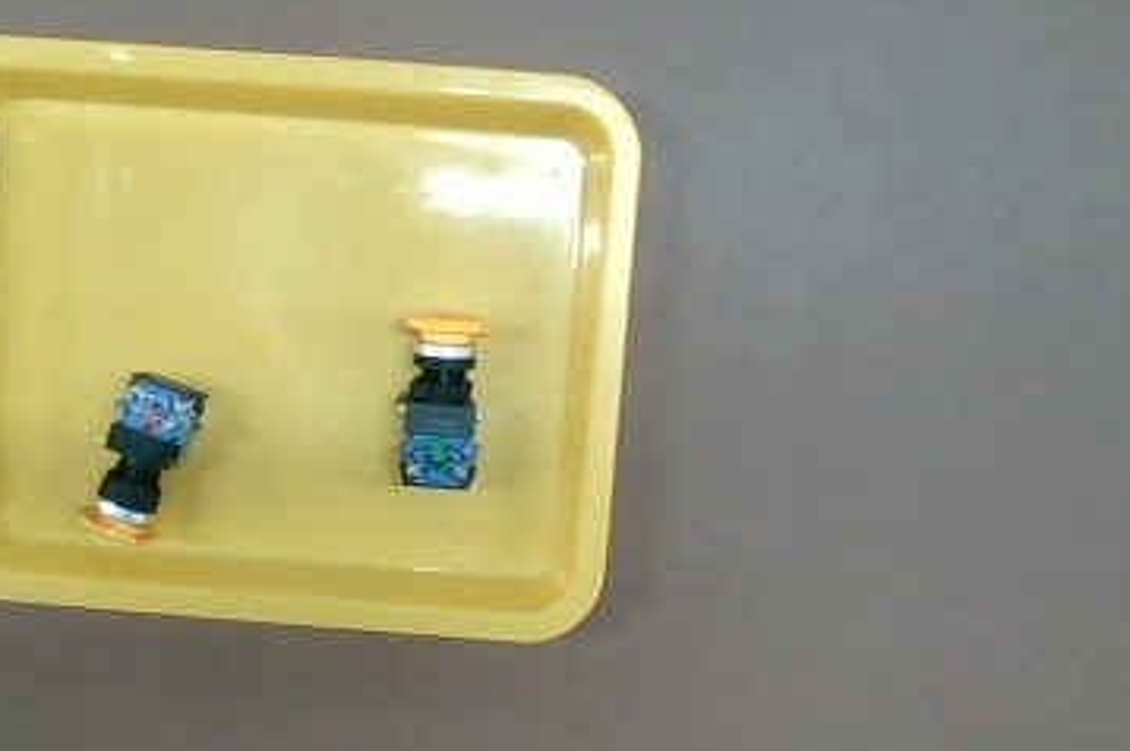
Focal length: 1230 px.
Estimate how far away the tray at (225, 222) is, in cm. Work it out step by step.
True span: about 26.2 cm
Edge pixels: (244, 617), (284, 57)
Span in the image = sqrt((284 - 244)^2 + (617 - 57)^2) = 561 px
Distance from the camera = focal length * true span / span in the image = 1230 * 26.2 / 561 = 57.4 cm
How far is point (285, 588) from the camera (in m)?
0.590
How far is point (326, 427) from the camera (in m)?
0.598
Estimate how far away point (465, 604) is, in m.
0.588
